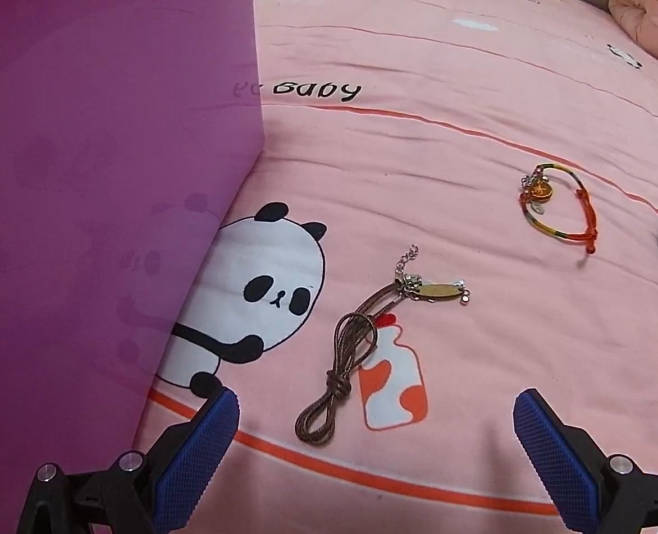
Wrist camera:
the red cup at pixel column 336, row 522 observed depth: No red cup in view
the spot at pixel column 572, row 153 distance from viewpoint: 22.4 centimetres
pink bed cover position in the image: column 489, row 104
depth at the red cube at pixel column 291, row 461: Red cube not visible
